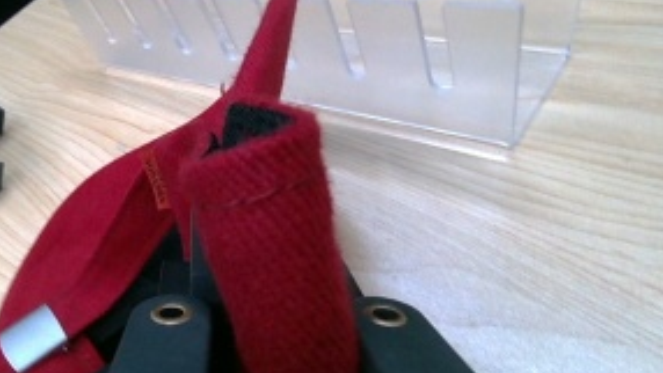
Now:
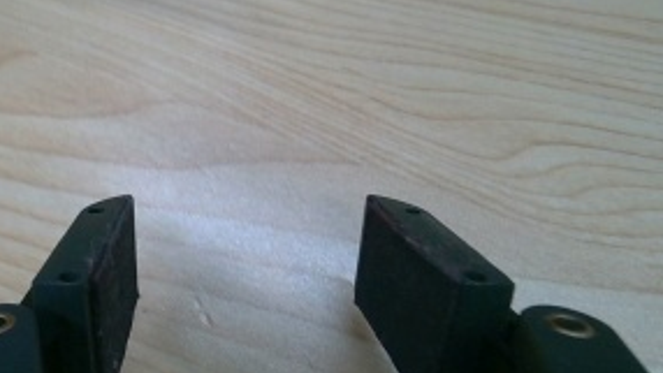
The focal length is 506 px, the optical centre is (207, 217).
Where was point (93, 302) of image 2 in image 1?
on the gripper
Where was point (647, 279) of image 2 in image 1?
out of view
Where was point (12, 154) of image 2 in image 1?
hidden
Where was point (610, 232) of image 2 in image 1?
out of view
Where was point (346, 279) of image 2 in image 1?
out of view
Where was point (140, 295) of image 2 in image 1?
out of view
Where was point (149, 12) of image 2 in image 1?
[426, 185]
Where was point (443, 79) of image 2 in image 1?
out of view
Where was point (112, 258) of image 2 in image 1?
on the gripper
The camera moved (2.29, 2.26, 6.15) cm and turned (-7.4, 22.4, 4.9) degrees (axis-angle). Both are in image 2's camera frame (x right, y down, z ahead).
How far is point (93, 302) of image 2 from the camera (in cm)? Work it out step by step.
Match in image 1: it moves with the camera, so can't triangulate
Depth by eye ≈ 7.3 cm
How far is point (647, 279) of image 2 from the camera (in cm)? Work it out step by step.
Match in image 1: out of view, so can't triangulate
Depth by eye ≈ 11.5 cm
